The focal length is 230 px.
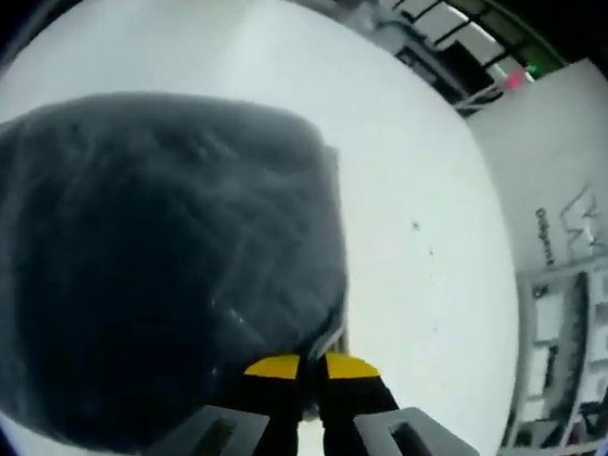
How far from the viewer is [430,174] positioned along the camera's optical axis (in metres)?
0.27

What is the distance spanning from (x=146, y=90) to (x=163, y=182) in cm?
8.9

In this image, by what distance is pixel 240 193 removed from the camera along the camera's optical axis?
0.13 meters

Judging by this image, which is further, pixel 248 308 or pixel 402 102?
pixel 402 102

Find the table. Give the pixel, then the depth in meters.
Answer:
(410, 194), 0.227 meters

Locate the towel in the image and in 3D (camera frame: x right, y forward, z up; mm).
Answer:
[150, 260], at (-75, 93, -14)

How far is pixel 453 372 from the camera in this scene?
0.623ft

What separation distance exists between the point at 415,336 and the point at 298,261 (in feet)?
0.44

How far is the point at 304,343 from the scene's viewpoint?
0.371 feet

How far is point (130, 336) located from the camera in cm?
7.7

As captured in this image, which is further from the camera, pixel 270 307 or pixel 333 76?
pixel 333 76

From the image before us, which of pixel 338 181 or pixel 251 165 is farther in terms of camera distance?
pixel 338 181

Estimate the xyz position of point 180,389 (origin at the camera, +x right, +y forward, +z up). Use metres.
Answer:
(-0.060, 0.079, -0.076)

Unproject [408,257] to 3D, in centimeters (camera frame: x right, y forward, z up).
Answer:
(9.5, 19.3, -2.6)

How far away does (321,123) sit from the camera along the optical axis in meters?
0.19

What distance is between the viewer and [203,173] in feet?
0.39

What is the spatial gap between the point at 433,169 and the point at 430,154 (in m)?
0.03

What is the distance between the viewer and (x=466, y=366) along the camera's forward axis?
20.9 cm

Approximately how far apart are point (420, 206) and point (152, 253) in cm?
24.7
